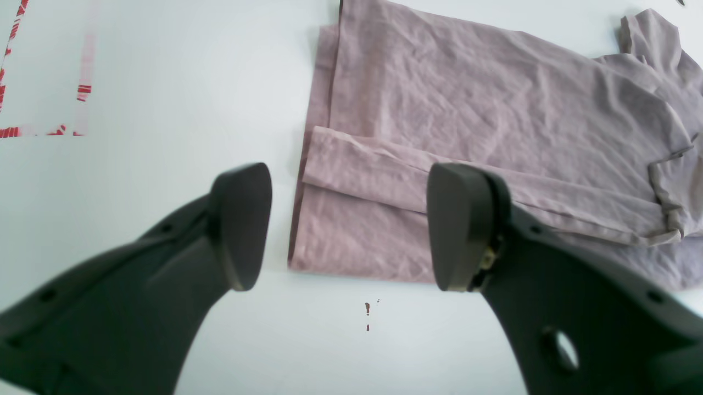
[request] I want to know how far the surface at x=372, y=84 is from the surface at x=366, y=110. [millimeters] No need to be exact. Say it as you would aloud.
[reply] thirty millimetres
[request] Identify the one closer to the camera: the surface at x=533, y=41 or the surface at x=496, y=263.
[reply] the surface at x=496, y=263
[request] Tell me the distance between the camera and the surface at x=87, y=54. [millimeters] No need to be exact. Say it as you would aloud.
[reply] two hundred fifty millimetres
[request] i need the depth for the surface at x=372, y=84
[millimeters] No need to be exact. Say it as you would aloud.
[reply] three hundred millimetres
[request] Compared with the surface at x=381, y=89, is the surface at x=77, y=236 closer to the camera?
[reply] yep
[request] Using depth, how far is the surface at x=87, y=54 from the surface at x=496, y=263, in millimeters? No need to be exact. Say it as you would aloud.
[reply] three hundred forty-seven millimetres
